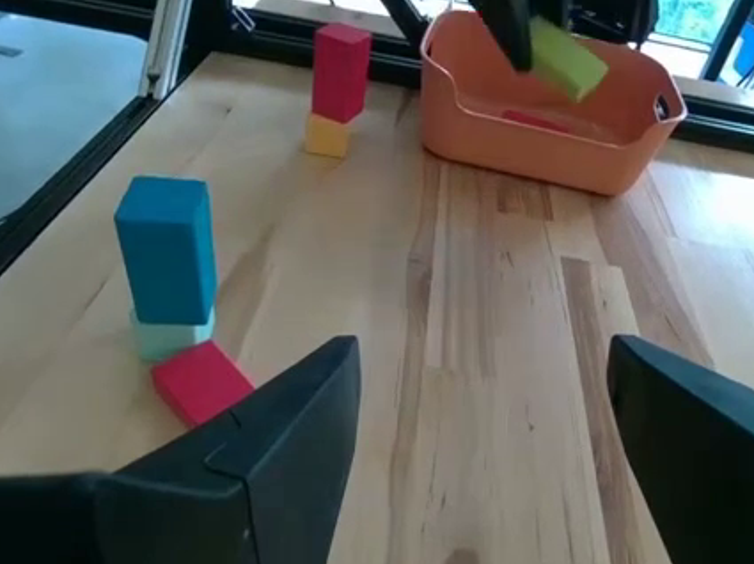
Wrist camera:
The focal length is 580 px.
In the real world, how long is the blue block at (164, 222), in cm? Best guess, 6.6 centimetres.
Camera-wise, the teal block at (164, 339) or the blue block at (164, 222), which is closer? The blue block sits closer.
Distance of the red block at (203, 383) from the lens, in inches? The red block at (203, 383) sits about 10.2 inches away.
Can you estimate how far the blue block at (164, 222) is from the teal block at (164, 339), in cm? Approximately 7.0 centimetres.
